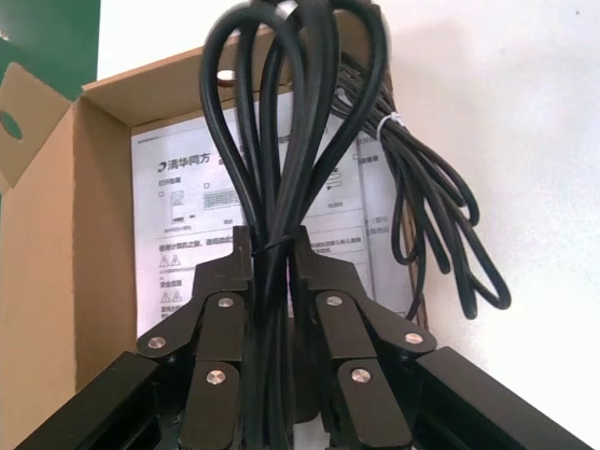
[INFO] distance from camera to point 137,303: 287 mm.
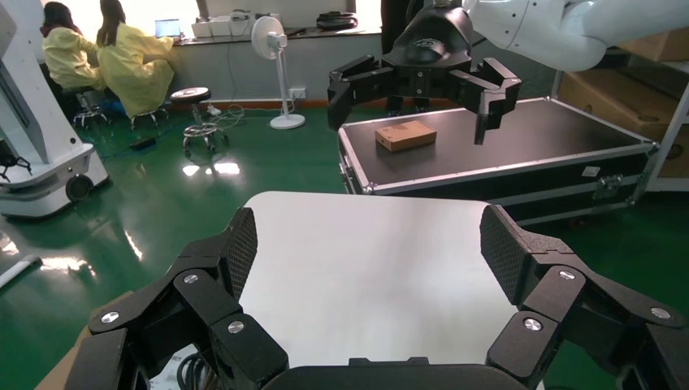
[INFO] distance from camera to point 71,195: 2403 mm.
